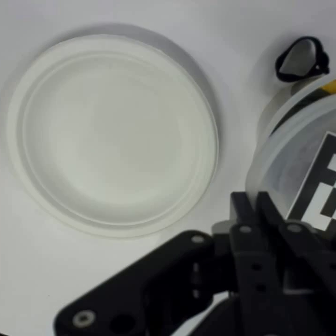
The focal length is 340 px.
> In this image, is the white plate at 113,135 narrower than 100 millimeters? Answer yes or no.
No.
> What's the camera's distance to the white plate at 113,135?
Around 25 centimeters.
